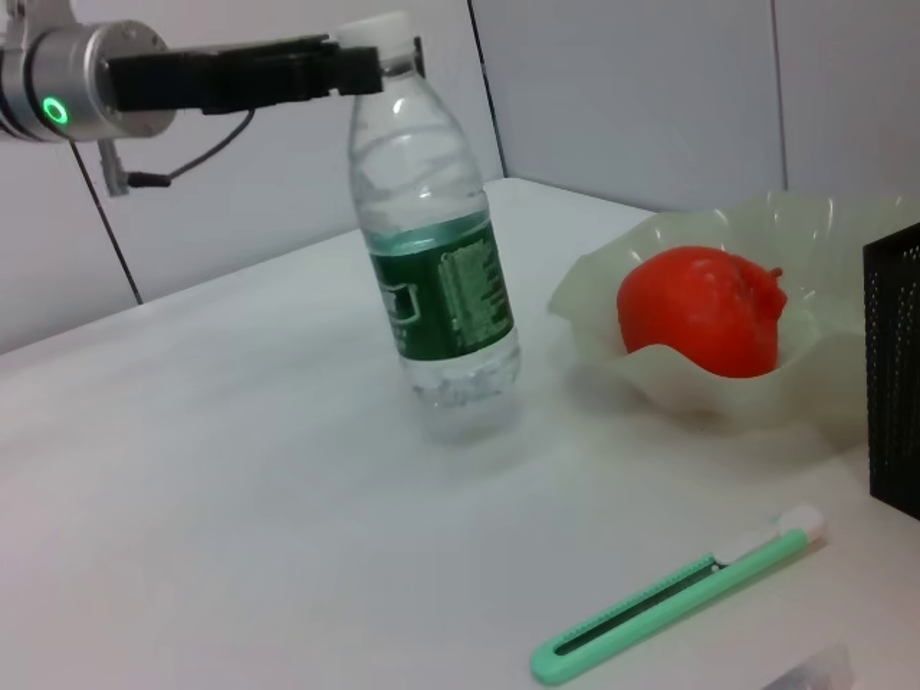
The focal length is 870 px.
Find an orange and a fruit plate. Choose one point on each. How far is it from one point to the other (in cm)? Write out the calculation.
Orange: pixel (705, 308), depth ≈ 42.1 cm
Fruit plate: pixel (805, 232), depth ≈ 52.3 cm
Gap across the image ≈ 10.0 cm
Depth gap = 52.3 - 42.1 = 10.2 cm
Straight-line distance = sqrt(gap across the image^2 + depth gap^2) = sqrt(10.0^2 + 10.2^2) = 14.3 cm
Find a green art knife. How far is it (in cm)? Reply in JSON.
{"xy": [676, 595], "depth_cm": 32.2}
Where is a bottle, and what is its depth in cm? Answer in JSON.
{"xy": [439, 275], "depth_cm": 40.9}
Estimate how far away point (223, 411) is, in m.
0.57
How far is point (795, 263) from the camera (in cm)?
52.6
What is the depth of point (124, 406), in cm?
61.4
